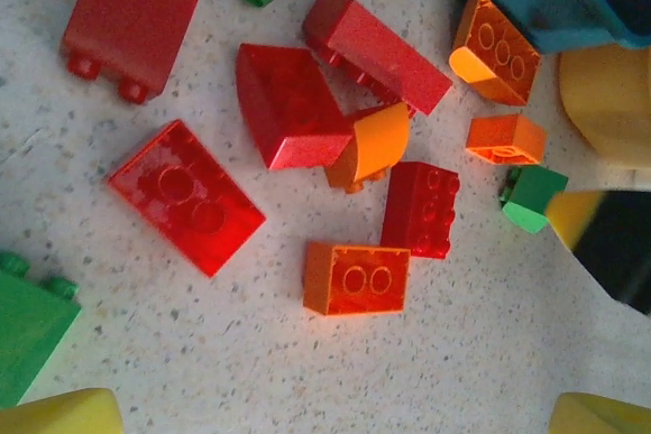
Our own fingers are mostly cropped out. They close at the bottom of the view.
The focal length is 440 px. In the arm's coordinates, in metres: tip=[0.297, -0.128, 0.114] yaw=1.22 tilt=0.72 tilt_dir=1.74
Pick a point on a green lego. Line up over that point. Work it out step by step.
Green lego: at (19, 320)
Spot straight below the gripper: (179, 309)
Error right in the image ≈ -0.052 m
Error up in the image ≈ 0.009 m (measured in the arm's xy plane; from this camera angle, the point appears below the landing spot)
Image right, in the arm's axes = (cos(yaw), sin(yaw)) = (cos(1.22), sin(1.22)) = (0.344, 0.939)
Image up, in the arm's axes = (-sin(yaw), cos(yaw)) = (-0.939, 0.344)
Move = error right × image right + error up × image up = -0.052 × (0.344, 0.939) + 0.009 × (-0.939, 0.344) = (-0.026, -0.046) m
Target = tip + move = (0.297, -0.128) + (-0.026, -0.046) = (0.271, -0.174) m
Length of the move = √((-0.026)² + (-0.046)²) = 0.053 m
Lined up already (within 0.02 m)? 0.053 ≥ 0.02, so no
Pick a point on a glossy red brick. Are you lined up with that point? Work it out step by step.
Glossy red brick: at (174, 183)
Spot straight below the gripper: (179, 309)
Error right in the image ≈ -0.005 m
Error up in the image ≈ 0.049 m
Image right, in the arm's axes = (cos(yaw), sin(yaw)) = (cos(1.22), sin(1.22)) = (0.344, 0.939)
Image up, in the arm's axes = (-sin(yaw), cos(yaw)) = (-0.939, 0.344)
Move = error right × image right + error up × image up = -0.005 × (0.344, 0.939) + 0.049 × (-0.939, 0.344) = (-0.048, 0.012) m
Target = tip + move = (0.297, -0.128) + (-0.048, 0.012) = (0.249, -0.116) m
Length of the move = √((-0.048)² + 0.012²) = 0.049 m
Lined up (within 0.02 m)? 0.049 ≥ 0.02, so no
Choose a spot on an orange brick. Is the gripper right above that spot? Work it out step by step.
Orange brick: at (509, 140)
Spot straight below the gripper: (179, 309)
Error right in the image ≈ 0.174 m
Error up in the image ≈ 0.074 m
Image right, in the arm's axes = (cos(yaw), sin(yaw)) = (cos(1.22), sin(1.22)) = (0.344, 0.939)
Image up, in the arm's axes = (-sin(yaw), cos(yaw)) = (-0.939, 0.344)
Move = error right × image right + error up × image up = 0.174 × (0.344, 0.939) + 0.074 × (-0.939, 0.344) = (-0.010, 0.189) m
Target = tip + move = (0.297, -0.128) + (-0.010, 0.189) = (0.287, 0.061) m
Length of the move = √((-0.010)² + 0.189²) = 0.189 m
Lined up (within 0.02 m)? 0.189 ≥ 0.02, so no
